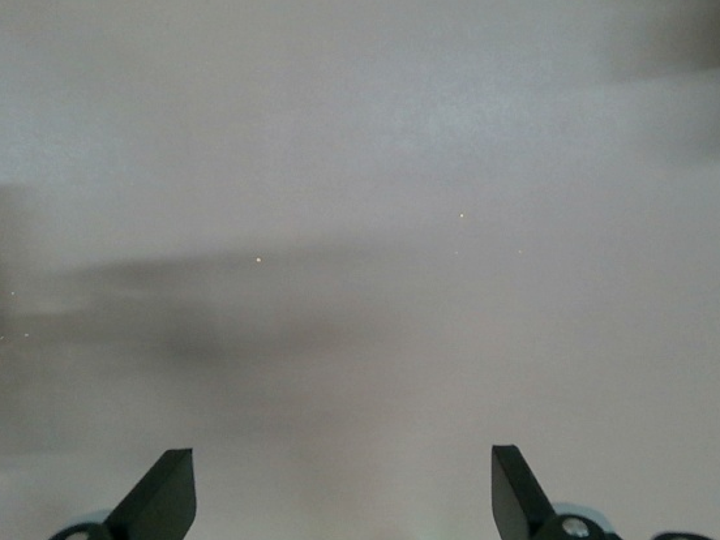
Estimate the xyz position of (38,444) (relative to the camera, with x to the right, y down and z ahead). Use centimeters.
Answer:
(-42.9, 23.3, 68.3)

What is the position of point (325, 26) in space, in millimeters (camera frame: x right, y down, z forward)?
(-38, -268, 557)

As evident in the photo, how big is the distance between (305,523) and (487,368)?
1.074 ft

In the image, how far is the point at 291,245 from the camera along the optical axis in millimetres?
608

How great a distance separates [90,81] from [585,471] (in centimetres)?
77.2

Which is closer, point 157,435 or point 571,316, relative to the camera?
point 571,316

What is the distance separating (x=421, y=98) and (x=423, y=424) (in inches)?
15.75

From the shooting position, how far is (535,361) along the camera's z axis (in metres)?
0.62

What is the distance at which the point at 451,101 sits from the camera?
0.56m

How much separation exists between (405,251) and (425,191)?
0.07m

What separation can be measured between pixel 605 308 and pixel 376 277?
0.28 m

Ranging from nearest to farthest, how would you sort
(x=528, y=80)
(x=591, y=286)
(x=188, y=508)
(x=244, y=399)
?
(x=188, y=508) < (x=528, y=80) < (x=591, y=286) < (x=244, y=399)

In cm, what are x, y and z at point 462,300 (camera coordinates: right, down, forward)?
(12.5, 3.7, 60.9)

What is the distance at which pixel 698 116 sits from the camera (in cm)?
55.1

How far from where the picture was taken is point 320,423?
2.142ft

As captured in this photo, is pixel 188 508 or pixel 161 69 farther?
pixel 161 69

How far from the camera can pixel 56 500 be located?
70.0cm

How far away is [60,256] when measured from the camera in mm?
627

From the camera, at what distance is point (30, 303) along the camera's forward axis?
0.64 meters

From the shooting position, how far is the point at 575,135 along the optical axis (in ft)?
1.85

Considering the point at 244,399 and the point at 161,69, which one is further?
the point at 244,399

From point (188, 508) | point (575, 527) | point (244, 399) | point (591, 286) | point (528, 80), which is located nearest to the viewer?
point (575, 527)

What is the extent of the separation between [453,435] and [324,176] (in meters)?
0.36
